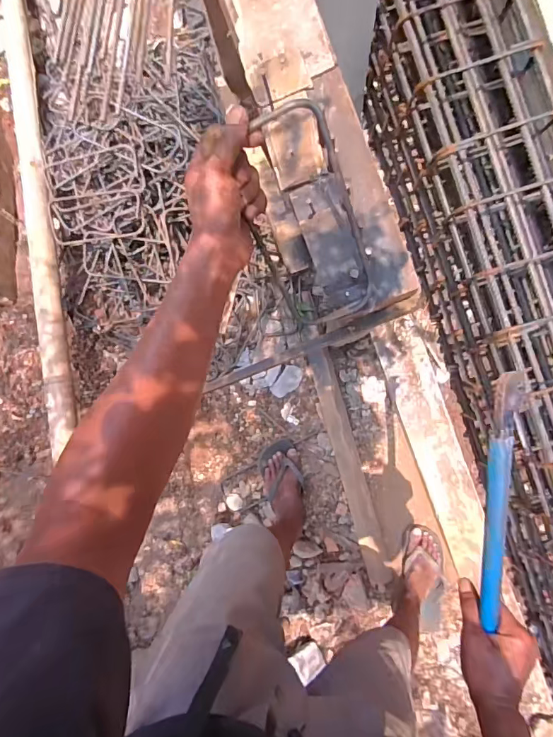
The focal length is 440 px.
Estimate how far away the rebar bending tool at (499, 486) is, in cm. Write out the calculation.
Opposite edges: (514, 370), (482, 628)
Actual size parallel to the image plane ≈ 28.9 cm
Apparent size = √((514 − 482)² + (628 − 370)²) = 260 px
Depth = focal length × actual size ÷ apparent size = 440 × 28.9 ÷ 260 = 48.9 cm
